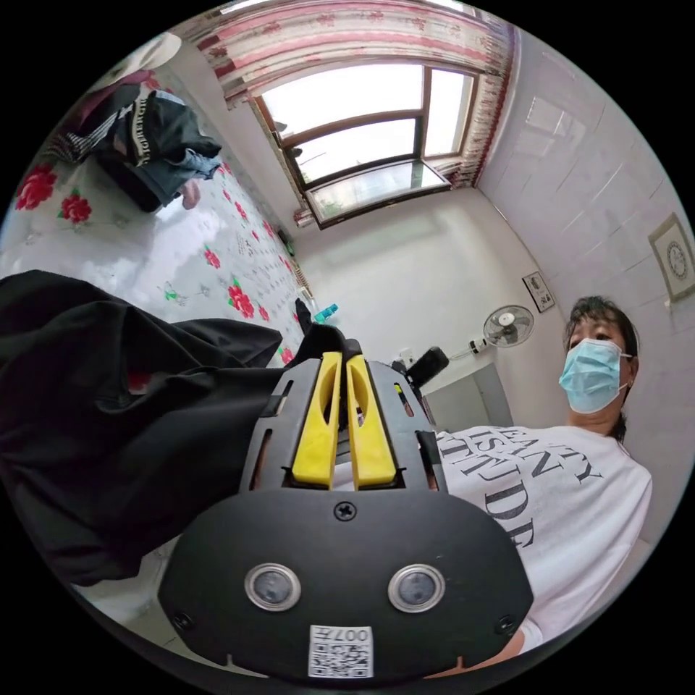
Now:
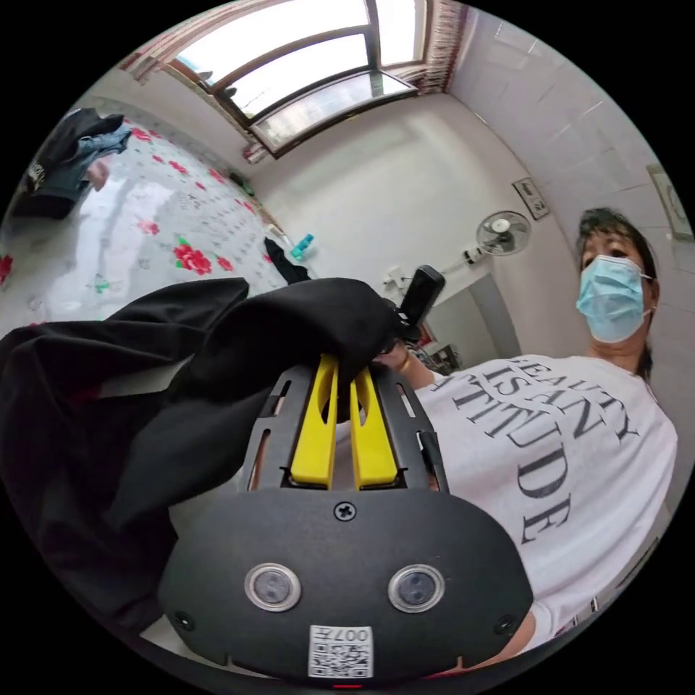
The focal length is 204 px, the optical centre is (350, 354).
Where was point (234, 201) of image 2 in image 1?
[278, 258]
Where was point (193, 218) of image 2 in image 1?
[246, 264]
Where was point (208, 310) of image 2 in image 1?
[248, 349]
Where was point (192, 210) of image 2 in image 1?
[247, 256]
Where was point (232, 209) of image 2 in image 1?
[275, 265]
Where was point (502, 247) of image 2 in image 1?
[506, 339]
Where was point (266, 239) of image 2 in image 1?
[298, 299]
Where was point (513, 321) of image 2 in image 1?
[511, 409]
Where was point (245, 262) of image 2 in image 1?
[279, 316]
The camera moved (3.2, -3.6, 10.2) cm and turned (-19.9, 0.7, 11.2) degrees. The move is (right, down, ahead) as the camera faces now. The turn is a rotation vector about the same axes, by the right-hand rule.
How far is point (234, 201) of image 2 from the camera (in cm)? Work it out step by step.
Match in image 1: (278, 258)
Lens distortion: too large to triangulate
Estimated depth ≈ 114.0 cm
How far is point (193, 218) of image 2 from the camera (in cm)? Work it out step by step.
Match in image 1: (246, 264)
Lens distortion: too large to triangulate
Estimated depth ≈ 60.7 cm
